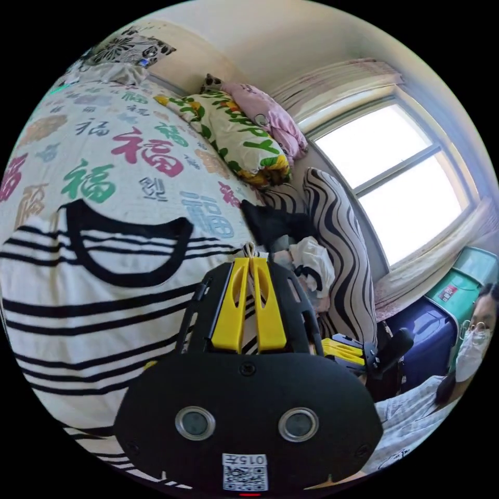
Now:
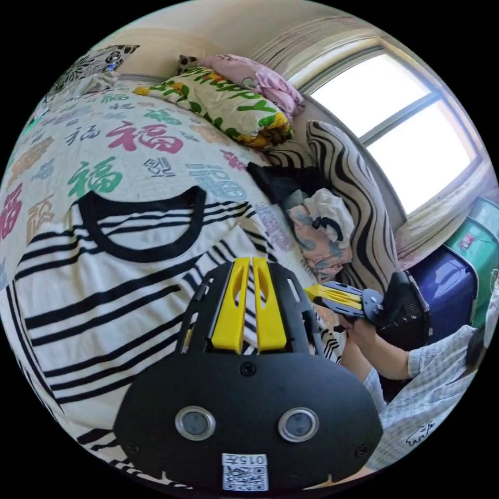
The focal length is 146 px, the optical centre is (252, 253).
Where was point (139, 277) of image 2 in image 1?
[113, 300]
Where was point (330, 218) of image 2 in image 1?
[312, 268]
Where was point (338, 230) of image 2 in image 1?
[318, 280]
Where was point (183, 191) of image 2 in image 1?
[171, 220]
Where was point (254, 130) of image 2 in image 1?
[255, 168]
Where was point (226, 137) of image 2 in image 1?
[228, 169]
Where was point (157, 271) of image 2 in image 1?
[132, 297]
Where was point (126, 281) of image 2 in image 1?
[99, 301]
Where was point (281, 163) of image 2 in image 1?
[274, 205]
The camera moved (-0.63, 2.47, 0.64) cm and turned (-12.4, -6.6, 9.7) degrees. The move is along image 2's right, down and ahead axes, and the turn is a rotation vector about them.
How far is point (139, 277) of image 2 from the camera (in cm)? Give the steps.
Same point in image 1: (113, 300)
Lens distortion: too large to triangulate
Depth ≈ 14.6 cm
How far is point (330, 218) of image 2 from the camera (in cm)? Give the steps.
Same point in image 1: (312, 268)
Lens distortion: too large to triangulate
Depth ≈ 40.1 cm
